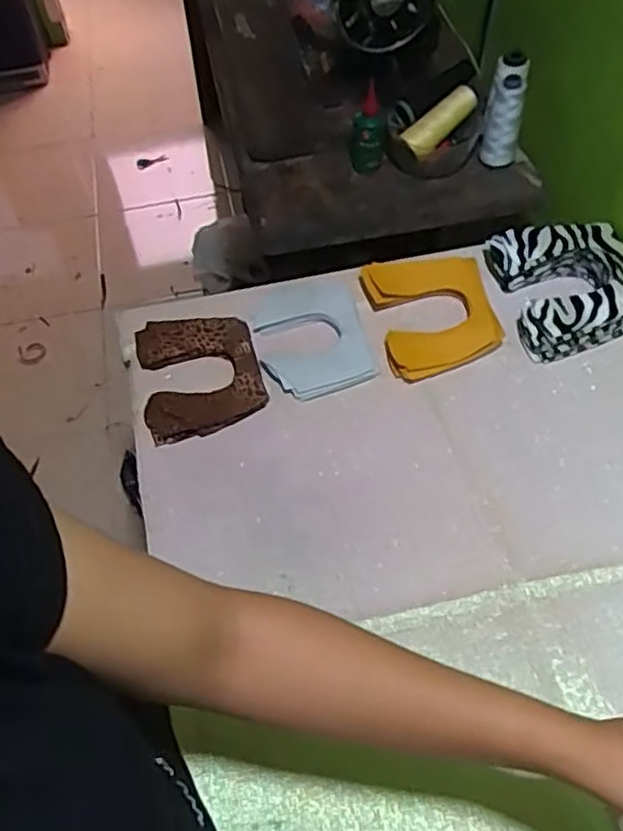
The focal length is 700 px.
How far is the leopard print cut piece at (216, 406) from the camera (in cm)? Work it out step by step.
Endpoints: (147, 399), (269, 398)
Physical span: about 13.4 cm
Apparent span = sqrt((269 - 147)^2 + (399 - 398)^2) = 122 px
Depth = focal length * physical span / apparent span = 700 * 13.4 / 122 = 76.9 cm
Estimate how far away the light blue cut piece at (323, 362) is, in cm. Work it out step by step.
Endpoints: (292, 285), (328, 394)
Physical span: about 12.9 cm
Apparent span = sqrt((328 - 292)^2 + (394 - 285)^2) = 115 px
Depth = focal length * physical span / apparent span = 700 * 12.9 / 115 = 78.5 cm
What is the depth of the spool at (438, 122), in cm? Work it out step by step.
Endpoints: (409, 149), (476, 94)
Physical span: about 11.4 cm
Apparent span = sqrt((476 - 409)^2 + (149 - 94)^2) = 87 px
Depth = focal length * physical span / apparent span = 700 * 11.4 / 87 = 91.7 cm
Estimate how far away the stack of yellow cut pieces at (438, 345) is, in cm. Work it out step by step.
Endpoints: (413, 259), (453, 370)
Physical span: about 13.2 cm
Apparent span = sqrt((453 - 413)^2 + (370 - 259)^2) = 118 px
Depth = focal length * physical span / apparent span = 700 * 13.2 / 118 = 78.3 cm
